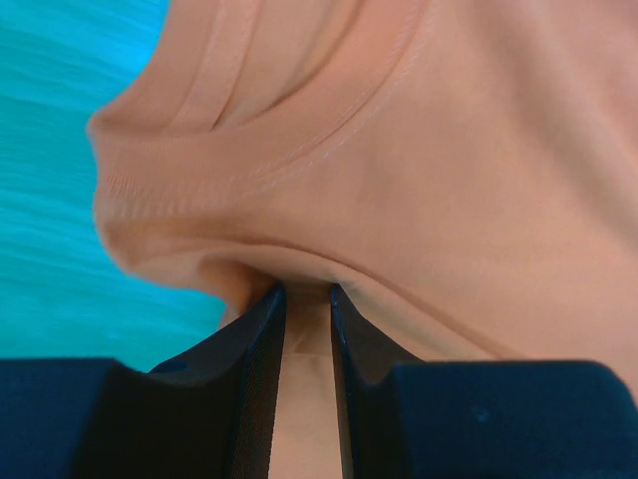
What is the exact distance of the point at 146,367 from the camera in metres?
0.159

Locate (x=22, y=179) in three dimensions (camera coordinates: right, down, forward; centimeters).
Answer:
(-10.6, -2.3, 13.6)

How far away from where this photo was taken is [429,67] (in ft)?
0.425

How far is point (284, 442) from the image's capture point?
0.563ft

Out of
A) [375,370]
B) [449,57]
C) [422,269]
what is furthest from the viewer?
[422,269]

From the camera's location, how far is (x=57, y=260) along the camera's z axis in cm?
14.5

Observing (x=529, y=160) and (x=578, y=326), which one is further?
(x=578, y=326)

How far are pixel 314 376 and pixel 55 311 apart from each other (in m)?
0.105

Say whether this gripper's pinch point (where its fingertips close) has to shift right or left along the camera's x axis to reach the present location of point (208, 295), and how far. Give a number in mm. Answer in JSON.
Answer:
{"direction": "left", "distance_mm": 38}

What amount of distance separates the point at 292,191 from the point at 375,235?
0.035m

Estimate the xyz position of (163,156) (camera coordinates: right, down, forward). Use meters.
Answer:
(-0.054, -0.030, 0.132)

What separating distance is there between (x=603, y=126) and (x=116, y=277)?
0.187 metres

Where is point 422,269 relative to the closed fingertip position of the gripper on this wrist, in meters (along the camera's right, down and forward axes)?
(0.045, -0.009, 0.001)

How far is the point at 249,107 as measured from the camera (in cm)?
13.3

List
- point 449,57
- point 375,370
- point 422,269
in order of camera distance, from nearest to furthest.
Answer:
1. point 375,370
2. point 449,57
3. point 422,269

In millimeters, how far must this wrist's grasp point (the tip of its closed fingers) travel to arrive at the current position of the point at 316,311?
10

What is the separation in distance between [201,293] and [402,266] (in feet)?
0.256

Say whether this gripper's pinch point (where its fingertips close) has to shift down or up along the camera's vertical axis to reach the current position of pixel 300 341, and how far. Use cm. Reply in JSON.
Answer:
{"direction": "down", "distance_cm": 2.0}

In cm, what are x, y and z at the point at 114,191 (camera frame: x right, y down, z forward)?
(-7.1, -1.8, 13.3)

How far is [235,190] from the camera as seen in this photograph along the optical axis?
5.36 inches

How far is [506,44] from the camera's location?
0.128m

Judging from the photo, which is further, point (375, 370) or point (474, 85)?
point (474, 85)

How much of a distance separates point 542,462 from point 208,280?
13.3 cm

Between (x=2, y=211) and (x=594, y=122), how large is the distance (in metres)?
0.214

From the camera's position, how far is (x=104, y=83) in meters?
0.129

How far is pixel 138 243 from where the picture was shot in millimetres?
139
